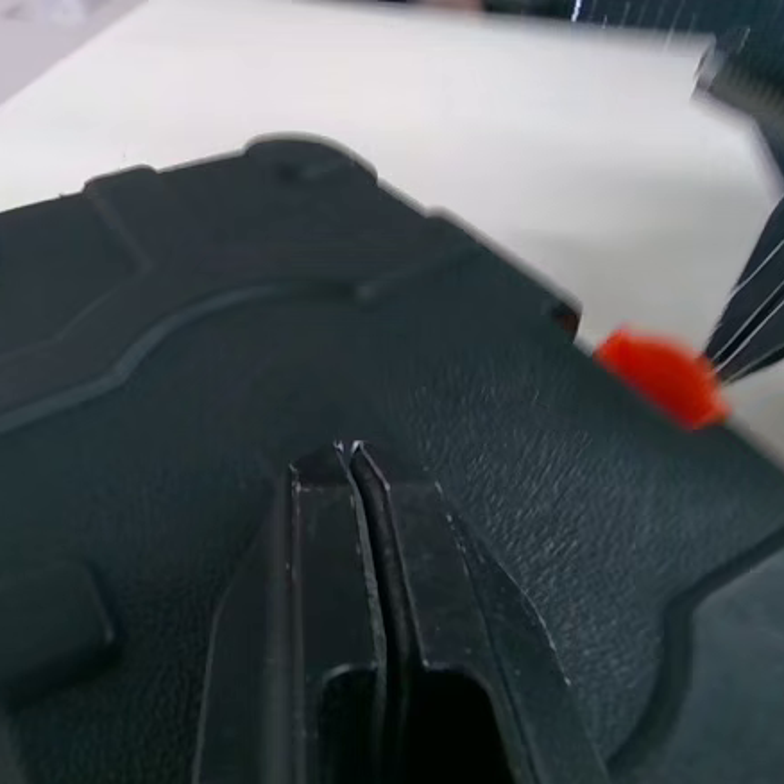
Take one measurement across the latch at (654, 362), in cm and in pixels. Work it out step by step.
Real size ≈ 2.9 cm
Edge pixels: (614, 331), (726, 417)
Size in the image = √((726 - 614)² + (417 - 331)²) = 141 px
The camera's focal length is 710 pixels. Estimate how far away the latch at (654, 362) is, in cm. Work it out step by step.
Depth = focal length × real size / size in the image = 710 × 2.9 / 141 = 14.6 cm
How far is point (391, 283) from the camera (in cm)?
15.4
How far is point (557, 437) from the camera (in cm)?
12.1
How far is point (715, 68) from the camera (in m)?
0.19
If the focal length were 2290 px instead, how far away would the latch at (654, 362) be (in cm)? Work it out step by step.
Depth = focal length × real size / size in the image = 2290 × 2.9 / 141 = 47.1 cm
